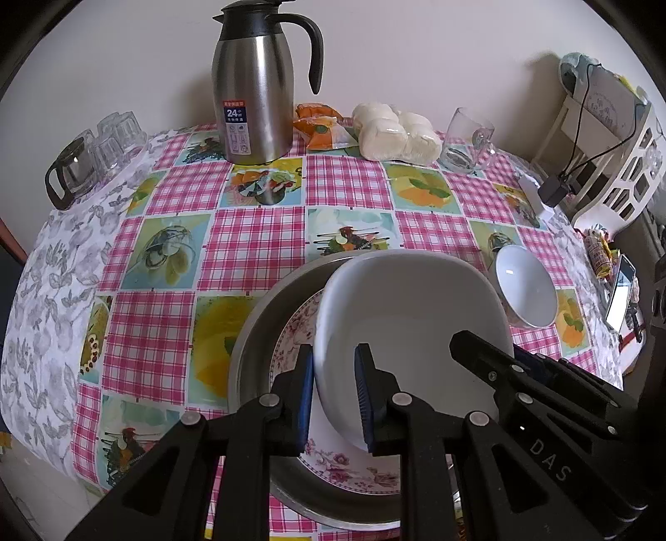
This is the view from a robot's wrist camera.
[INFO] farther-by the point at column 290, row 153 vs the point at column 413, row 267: 24.0 cm.
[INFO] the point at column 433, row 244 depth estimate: 31.6 cm.
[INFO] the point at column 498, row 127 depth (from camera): 47.8 cm.
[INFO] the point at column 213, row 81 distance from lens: 24.0 cm.
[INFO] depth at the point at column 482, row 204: 36.8 cm.
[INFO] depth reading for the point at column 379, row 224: 32.1 cm.
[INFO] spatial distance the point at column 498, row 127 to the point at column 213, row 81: 67.0 cm.
